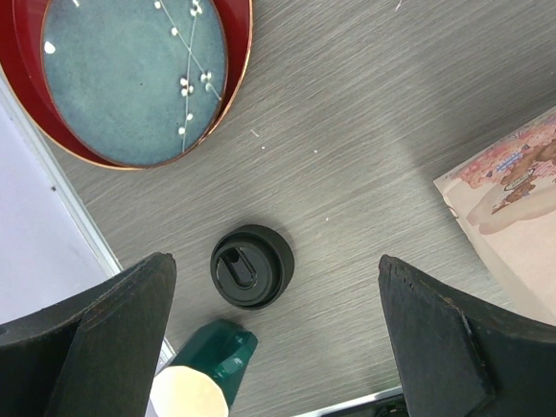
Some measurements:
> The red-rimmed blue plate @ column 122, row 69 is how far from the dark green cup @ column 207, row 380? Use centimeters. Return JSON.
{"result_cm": 32.9}
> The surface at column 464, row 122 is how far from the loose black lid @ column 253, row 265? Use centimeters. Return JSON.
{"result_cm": 24.7}
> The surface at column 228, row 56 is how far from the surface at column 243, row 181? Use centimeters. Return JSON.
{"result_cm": 12.9}
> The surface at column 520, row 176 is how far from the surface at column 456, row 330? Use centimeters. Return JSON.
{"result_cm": 18.2}
